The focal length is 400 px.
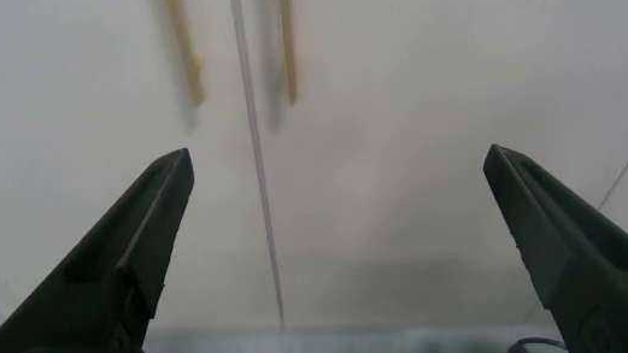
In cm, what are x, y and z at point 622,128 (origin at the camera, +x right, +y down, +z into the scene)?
(29.6, -4.6, 37.1)

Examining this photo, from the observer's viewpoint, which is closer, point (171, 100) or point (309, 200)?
point (171, 100)

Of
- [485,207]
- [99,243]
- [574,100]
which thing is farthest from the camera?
[485,207]

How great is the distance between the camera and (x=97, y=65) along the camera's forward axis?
0.30m

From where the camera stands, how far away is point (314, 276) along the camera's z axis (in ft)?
1.71

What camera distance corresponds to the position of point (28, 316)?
0.07m

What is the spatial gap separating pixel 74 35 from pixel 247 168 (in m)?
0.18

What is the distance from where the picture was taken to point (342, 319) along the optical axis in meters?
0.61

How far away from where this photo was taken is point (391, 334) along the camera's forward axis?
30.37 inches

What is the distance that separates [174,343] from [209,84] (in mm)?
624

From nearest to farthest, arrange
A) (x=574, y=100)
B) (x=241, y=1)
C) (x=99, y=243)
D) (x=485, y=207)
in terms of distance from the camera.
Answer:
(x=99, y=243), (x=241, y=1), (x=574, y=100), (x=485, y=207)

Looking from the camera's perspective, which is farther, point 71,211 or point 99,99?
point 71,211

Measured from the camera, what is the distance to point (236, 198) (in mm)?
409

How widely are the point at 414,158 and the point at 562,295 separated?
299 millimetres

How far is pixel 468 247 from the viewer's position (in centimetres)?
49.3

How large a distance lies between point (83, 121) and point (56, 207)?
12.9 centimetres

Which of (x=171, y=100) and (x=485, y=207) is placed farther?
(x=485, y=207)

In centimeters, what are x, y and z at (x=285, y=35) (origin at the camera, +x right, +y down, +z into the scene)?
(-2.1, -10.3, 28.5)

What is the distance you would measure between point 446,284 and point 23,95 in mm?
536

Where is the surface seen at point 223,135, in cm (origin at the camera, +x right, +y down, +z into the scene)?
(-8.1, -3.7, 35.2)

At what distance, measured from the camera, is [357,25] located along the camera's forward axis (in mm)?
289

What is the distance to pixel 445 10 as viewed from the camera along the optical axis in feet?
0.93

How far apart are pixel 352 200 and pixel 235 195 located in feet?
0.41
